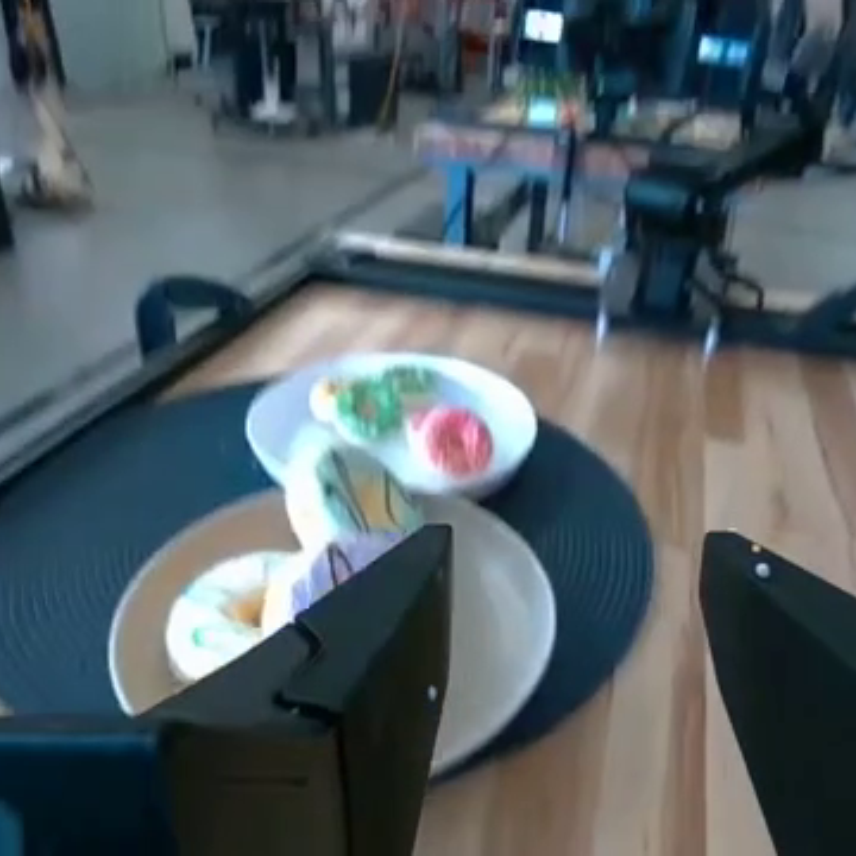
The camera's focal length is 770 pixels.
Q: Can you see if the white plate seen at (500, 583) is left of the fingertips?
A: yes
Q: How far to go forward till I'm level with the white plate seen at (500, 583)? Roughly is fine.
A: 25 centimeters
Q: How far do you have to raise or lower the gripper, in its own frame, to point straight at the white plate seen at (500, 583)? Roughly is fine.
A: 15 centimeters down
